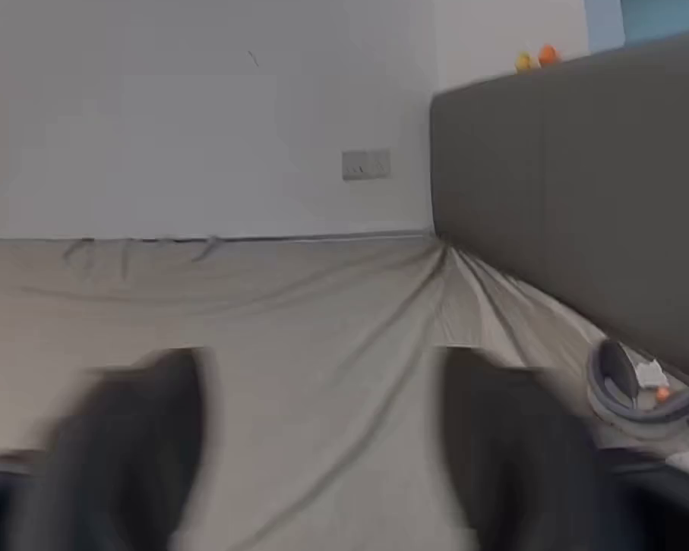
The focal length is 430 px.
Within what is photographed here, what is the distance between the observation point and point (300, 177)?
1461 mm

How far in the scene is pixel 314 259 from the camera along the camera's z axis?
1352 mm

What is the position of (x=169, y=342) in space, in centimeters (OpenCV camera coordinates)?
(-33.1, 14.0, 78.9)

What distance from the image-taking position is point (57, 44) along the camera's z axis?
1.180 metres

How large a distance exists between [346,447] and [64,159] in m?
1.425

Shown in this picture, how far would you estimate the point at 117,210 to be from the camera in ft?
4.606

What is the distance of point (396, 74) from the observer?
54.95 inches

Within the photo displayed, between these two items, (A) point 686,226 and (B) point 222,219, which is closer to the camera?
(A) point 686,226

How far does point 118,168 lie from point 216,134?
0.382 m

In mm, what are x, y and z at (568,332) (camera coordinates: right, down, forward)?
(437, 129, 785)

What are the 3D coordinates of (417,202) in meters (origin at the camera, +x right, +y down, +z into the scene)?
(0.267, -0.261, 1.543)

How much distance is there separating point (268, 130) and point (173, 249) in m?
0.528

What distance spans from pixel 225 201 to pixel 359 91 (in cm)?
61.2

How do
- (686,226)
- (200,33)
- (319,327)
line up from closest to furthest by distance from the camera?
(686,226) → (319,327) → (200,33)

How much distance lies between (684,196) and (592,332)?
12.51 inches

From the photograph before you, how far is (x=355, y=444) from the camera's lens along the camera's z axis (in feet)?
1.780

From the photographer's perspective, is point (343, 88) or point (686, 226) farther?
point (343, 88)

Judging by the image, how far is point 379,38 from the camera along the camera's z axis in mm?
1348

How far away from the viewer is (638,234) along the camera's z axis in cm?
57.2

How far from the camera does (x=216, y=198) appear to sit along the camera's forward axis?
144.2 cm

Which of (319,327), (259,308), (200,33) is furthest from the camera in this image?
(200,33)

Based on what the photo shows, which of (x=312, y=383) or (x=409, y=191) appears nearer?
(x=312, y=383)

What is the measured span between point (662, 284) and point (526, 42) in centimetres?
66.8
